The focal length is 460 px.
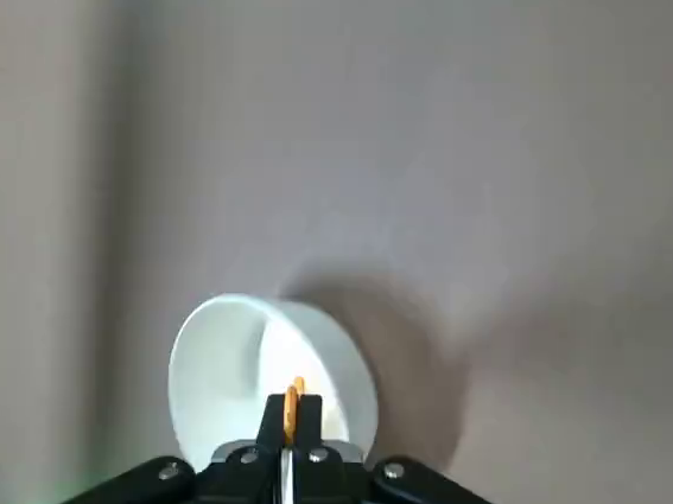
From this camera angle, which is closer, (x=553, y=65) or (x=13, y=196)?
(x=553, y=65)

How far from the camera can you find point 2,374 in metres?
0.536

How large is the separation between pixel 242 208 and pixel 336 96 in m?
0.088

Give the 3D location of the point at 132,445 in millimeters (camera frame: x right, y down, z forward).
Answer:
(-173, 164, 380)

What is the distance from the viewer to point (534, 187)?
181 millimetres

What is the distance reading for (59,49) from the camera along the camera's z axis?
37.9cm

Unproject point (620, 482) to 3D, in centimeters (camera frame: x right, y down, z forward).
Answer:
(10.7, 8.7, 17.5)

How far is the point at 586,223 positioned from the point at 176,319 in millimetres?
264

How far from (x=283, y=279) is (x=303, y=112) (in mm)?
92

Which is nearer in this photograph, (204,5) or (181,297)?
(204,5)

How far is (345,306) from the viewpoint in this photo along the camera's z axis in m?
0.238

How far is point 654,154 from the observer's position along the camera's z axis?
15.9 cm

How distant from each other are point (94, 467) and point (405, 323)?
376 millimetres

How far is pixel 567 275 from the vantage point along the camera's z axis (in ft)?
0.584

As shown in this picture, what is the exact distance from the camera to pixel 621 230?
0.546 feet

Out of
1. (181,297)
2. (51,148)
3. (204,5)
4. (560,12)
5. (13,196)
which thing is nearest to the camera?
(560,12)

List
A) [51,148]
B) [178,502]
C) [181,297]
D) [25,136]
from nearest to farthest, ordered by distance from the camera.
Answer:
[178,502]
[181,297]
[51,148]
[25,136]

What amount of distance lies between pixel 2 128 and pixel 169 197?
28.8 cm

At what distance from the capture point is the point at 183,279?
31.5 cm

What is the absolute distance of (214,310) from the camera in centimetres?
23.2

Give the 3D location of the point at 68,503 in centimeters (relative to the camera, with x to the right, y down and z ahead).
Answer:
(-5.4, 5.1, 9.0)

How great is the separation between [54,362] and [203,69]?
0.348 metres

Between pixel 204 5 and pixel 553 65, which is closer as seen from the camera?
pixel 553 65
